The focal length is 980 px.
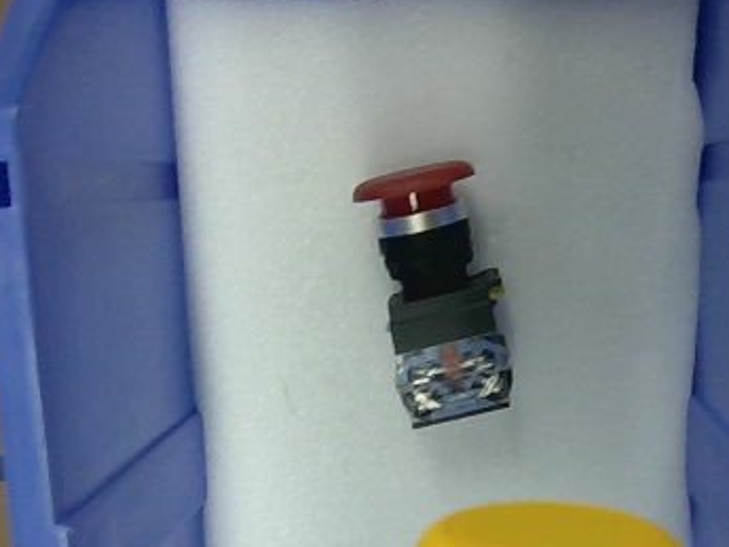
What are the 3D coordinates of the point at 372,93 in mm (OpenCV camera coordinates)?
(3, -58, 327)

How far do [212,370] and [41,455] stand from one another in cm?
10.6

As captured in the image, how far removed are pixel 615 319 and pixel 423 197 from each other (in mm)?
82

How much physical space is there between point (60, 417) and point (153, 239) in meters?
0.082

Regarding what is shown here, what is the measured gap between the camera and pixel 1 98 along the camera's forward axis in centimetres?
23.4

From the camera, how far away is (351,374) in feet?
1.107

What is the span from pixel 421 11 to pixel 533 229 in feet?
0.256

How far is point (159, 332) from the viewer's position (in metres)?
0.316

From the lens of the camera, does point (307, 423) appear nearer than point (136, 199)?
No

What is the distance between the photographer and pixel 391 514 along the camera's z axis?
341mm

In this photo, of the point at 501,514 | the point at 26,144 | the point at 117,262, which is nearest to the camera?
the point at 501,514

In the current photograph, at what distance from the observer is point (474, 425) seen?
335 millimetres

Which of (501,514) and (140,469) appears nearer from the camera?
(501,514)

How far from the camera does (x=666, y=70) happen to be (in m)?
0.314

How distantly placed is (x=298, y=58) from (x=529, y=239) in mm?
95

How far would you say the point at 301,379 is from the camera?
0.340 metres

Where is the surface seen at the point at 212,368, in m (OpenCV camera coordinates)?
(-0.052, 0.033, 0.342)

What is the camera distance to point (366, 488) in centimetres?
34.1

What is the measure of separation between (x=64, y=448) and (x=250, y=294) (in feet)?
0.339

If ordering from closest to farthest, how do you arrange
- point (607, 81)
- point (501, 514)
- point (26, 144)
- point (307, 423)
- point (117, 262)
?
point (501, 514) < point (26, 144) < point (117, 262) < point (607, 81) < point (307, 423)

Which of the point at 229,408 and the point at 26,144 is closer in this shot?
the point at 26,144

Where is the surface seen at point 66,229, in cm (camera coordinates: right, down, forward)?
(-7.4, -1.1, 25.6)

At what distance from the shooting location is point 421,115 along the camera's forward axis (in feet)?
1.069
